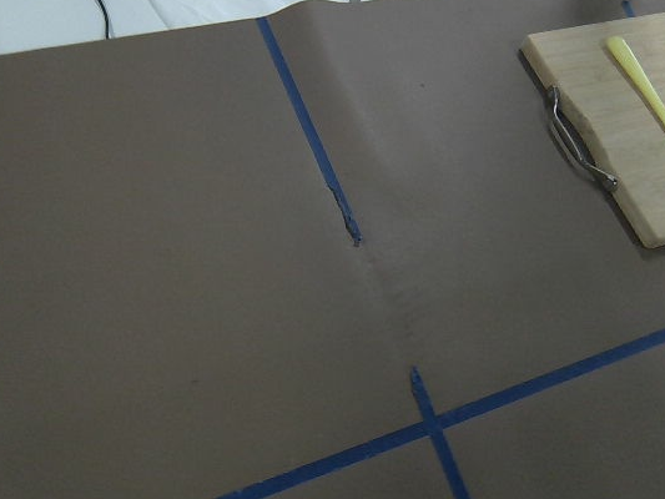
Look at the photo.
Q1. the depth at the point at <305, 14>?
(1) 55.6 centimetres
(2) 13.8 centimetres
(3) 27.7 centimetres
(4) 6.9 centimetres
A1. 1

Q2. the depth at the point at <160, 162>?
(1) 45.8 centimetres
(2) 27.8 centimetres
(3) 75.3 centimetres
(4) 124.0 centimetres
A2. 1

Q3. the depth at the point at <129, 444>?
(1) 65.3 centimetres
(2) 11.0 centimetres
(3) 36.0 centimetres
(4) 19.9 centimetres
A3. 3

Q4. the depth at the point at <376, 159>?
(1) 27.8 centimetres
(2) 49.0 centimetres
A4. 2

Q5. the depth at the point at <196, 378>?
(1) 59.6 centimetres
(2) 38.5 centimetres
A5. 2

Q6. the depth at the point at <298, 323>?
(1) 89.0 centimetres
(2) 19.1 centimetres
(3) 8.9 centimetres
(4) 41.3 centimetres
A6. 4

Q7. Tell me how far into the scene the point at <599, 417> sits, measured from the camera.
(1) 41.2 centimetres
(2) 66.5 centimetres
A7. 1

